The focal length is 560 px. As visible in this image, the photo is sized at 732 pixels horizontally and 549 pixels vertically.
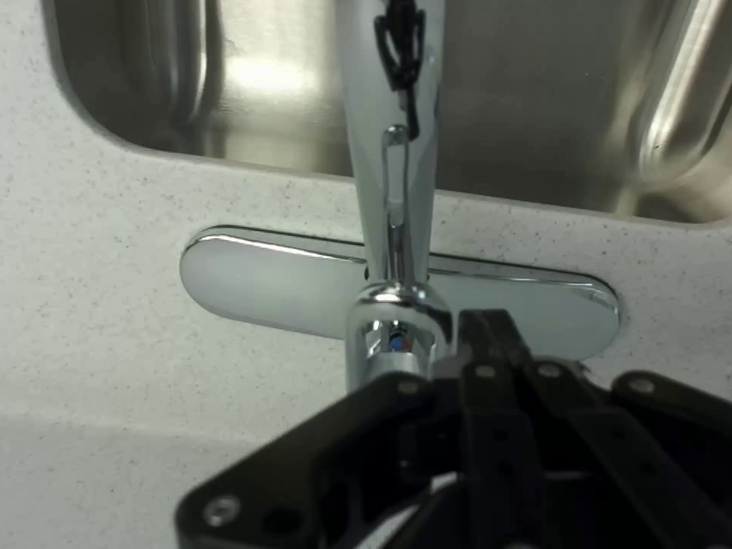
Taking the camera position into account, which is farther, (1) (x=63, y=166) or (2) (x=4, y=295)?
(2) (x=4, y=295)

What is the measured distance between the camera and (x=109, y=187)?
0.31 metres

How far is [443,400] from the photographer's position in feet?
0.41

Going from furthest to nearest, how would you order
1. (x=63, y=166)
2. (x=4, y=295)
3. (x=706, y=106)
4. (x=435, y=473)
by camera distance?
(x=706, y=106)
(x=4, y=295)
(x=63, y=166)
(x=435, y=473)

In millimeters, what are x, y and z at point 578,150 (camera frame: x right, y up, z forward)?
(163, 95, 427)

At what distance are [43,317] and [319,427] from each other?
0.32 metres

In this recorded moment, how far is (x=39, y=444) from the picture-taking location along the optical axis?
380mm

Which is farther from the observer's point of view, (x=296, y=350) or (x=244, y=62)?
(x=244, y=62)

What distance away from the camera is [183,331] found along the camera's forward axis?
35.5cm

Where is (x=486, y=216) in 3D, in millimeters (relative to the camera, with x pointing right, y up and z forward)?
(65, 32, 302)

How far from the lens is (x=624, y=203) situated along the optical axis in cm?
40.1

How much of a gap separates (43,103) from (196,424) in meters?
0.23

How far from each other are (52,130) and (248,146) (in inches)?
5.30

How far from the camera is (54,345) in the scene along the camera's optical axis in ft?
1.21

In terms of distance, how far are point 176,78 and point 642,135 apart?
33.8cm

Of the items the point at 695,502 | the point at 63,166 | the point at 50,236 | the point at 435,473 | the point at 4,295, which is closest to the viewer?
the point at 695,502

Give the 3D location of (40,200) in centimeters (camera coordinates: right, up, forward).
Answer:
(-18.1, 4.1, 31.5)

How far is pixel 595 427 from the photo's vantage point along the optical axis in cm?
9.8

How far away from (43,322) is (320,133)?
22.6cm

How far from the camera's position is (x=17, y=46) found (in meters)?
0.27

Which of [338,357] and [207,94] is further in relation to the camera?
[207,94]

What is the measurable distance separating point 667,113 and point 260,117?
295 mm

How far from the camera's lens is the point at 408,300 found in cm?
22.0
